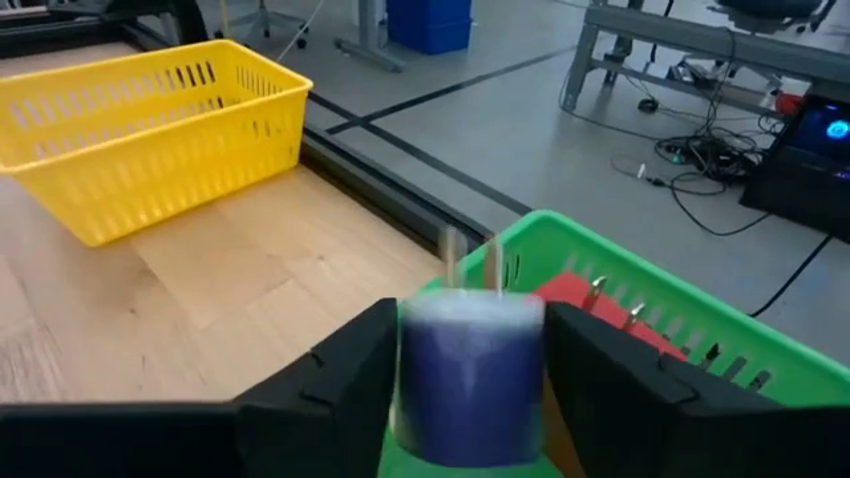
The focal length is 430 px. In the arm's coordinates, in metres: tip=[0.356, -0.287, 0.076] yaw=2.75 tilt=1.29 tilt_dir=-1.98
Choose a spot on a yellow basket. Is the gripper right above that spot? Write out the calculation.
Yellow basket: pixel (134, 166)
Going straight down, the gripper lands at: (446, 454)
Gap right in the picture: about -0.151 m
Gap up in the picture: about 0.109 m
Picture right, in the arm's axes = (cos(yaw), sin(yaw)) = (cos(2.75), sin(2.75)) = (-0.924, 0.382)
Picture up, in the arm's axes = (-sin(yaw), cos(yaw)) = (-0.382, -0.924)
Move = gap right * picture right + gap up * picture up = -0.151 * (-0.924, 0.382) + 0.109 * (-0.382, -0.924) = (0.098, -0.158) m
Target = tip + move = (0.356, -0.287) + (0.098, -0.158) = (0.454, -0.445) m
Length of the move = sqrt(0.098^2 + (-0.158)^2) = 0.186 m
Lined up (within 0.02 m)? 0.186 >= 0.02, so no
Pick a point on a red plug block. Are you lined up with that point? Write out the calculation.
Red plug block: pixel (567, 287)
Going straight down, the gripper lands at: (446, 454)
Gap right in the picture: about 0.034 m
Gap up in the picture: about 0.024 m
Picture right, in the arm's axes = (cos(yaw), sin(yaw)) = (cos(2.75), sin(2.75)) = (-0.924, 0.382)
Picture up, in the arm's axes = (-sin(yaw), cos(yaw)) = (-0.382, -0.924)
Move = gap right * picture right + gap up * picture up = 0.034 * (-0.924, 0.382) + 0.024 * (-0.382, -0.924) = (-0.041, -0.009) m
Target = tip + move = (0.356, -0.287) + (-0.041, -0.009) = (0.315, -0.296) m
Length of the move = sqrt((-0.041)^2 + (-0.009)^2) = 0.042 m
Lined up (within 0.02 m)? 0.042 >= 0.02, so no
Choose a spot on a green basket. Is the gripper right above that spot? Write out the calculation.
Green basket: pixel (765, 363)
Going straight down, the gripper lands at: (446, 454)
Gap right in the picture: about 0.090 m
Gap up in the picture: about 0.002 m
Picture right, in the arm's axes = (cos(yaw), sin(yaw)) = (cos(2.75), sin(2.75)) = (-0.924, 0.382)
Picture up, in the arm's axes = (-sin(yaw), cos(yaw)) = (-0.382, -0.924)
Move = gap right * picture right + gap up * picture up = 0.090 * (-0.924, 0.382) + 0.002 * (-0.382, -0.924) = (-0.084, 0.033) m
Target = tip + move = (0.356, -0.287) + (-0.084, 0.033) = (0.272, -0.254) m
Length of the move = sqrt((-0.084)^2 + 0.033^2) = 0.090 m
Lined up (within 0.02 m)? 0.090 >= 0.02, so no
